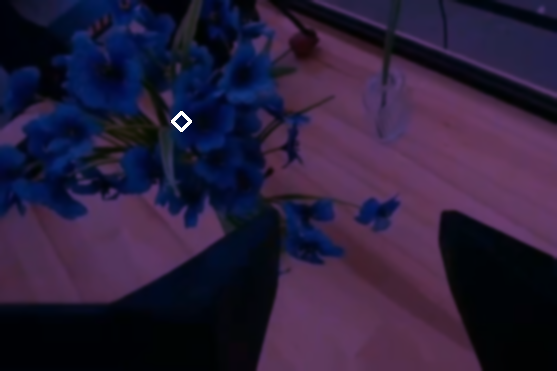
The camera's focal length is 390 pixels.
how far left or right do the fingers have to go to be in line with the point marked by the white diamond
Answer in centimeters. left 8.7 cm
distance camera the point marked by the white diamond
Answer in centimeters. 20.3 cm
